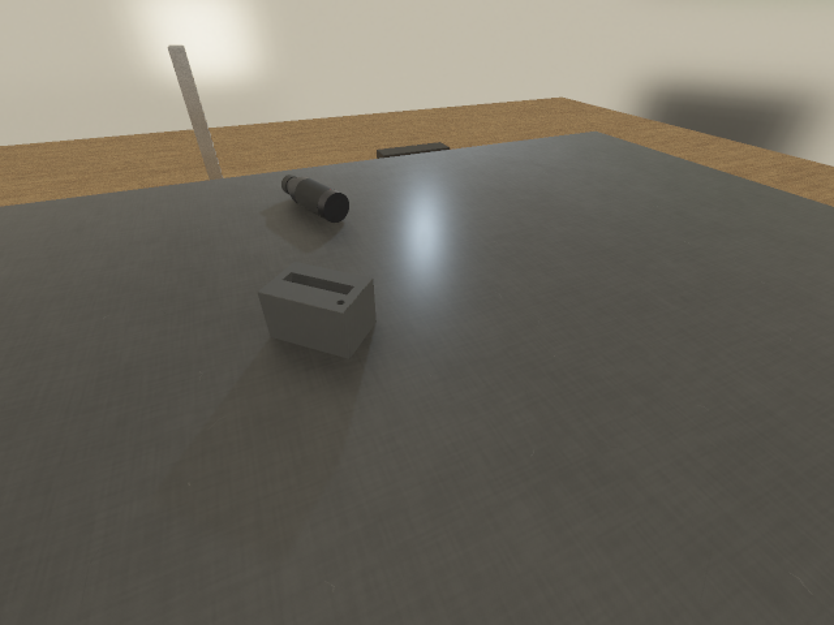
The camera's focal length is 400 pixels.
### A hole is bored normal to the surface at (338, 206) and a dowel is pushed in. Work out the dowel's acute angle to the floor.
0°.

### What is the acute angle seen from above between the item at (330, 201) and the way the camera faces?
44°.

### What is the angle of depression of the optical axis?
38°.

